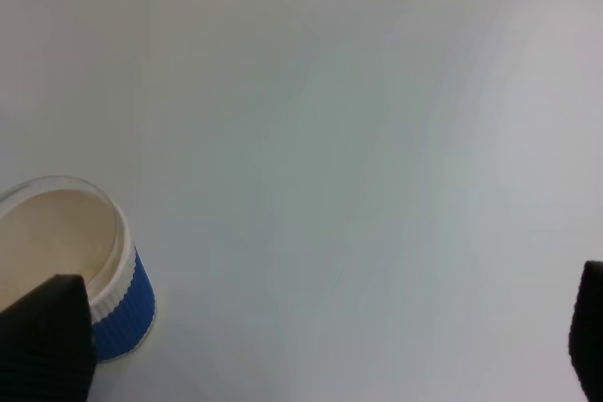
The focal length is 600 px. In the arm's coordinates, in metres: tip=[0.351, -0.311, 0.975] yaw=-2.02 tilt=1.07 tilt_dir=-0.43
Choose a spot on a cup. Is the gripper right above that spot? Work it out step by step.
Cup: at (63, 226)
Going straight down, the gripper lands: below the picture
Gap right in the picture ≈ -0.133 m
Gap up in the picture ≈ 0.116 m
Picture right, in the arm's axes = (cos(yaw), sin(yaw)) = (cos(-2.02), sin(-2.02)) = (-0.434, -0.901)
Picture up, in the arm's axes = (-sin(yaw), cos(yaw)) = (0.901, -0.434)
Move = gap right × picture right + gap up × picture up = -0.133 × (-0.434, -0.901) + 0.116 × (0.901, -0.434) = (0.162, 0.069) m
New position = tip + move = (0.351, -0.311) + (0.162, 0.069) = (0.513, -0.242) m
Length of the move = √(0.162² + 0.069²) = 0.176 m
Lined up (within 0.02 m)? 0.176 ≥ 0.02, so no
